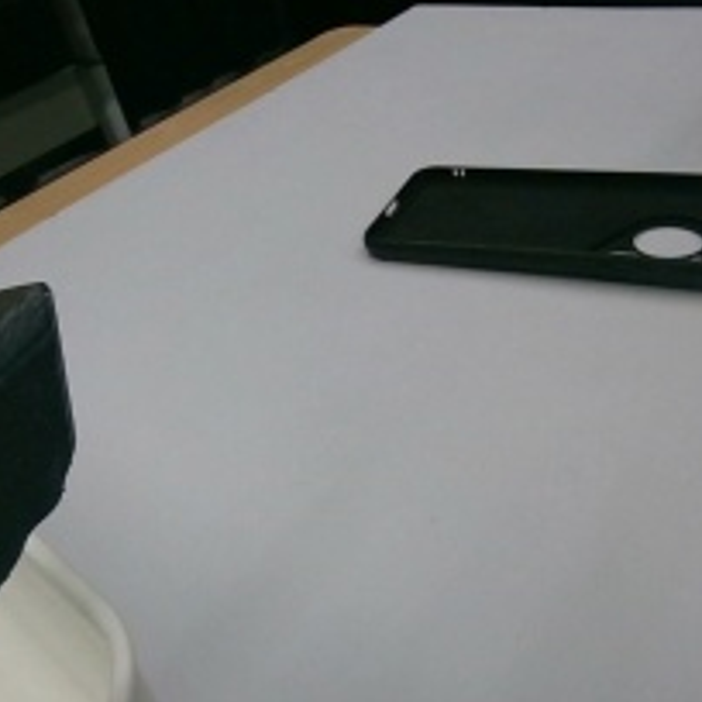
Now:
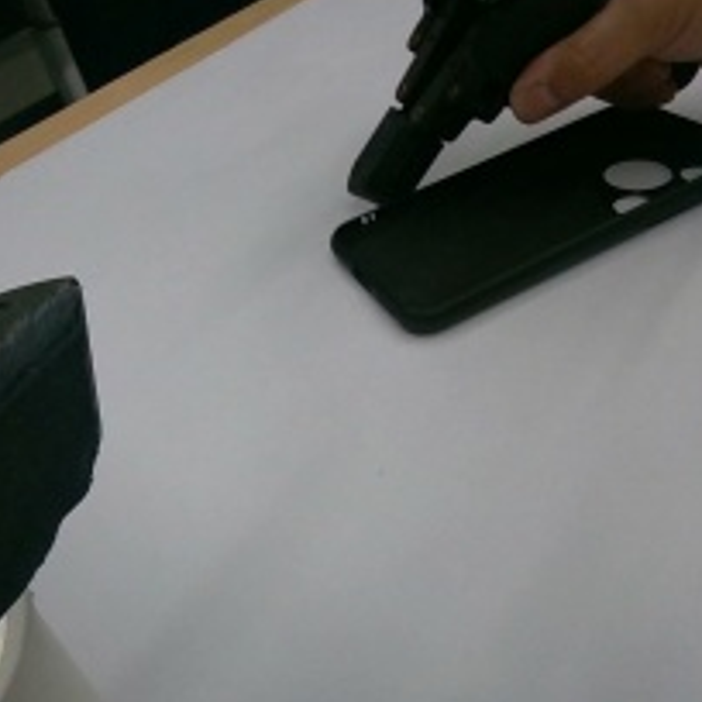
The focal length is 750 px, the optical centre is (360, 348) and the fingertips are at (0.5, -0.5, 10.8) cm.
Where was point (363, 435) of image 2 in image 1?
[396, 447]
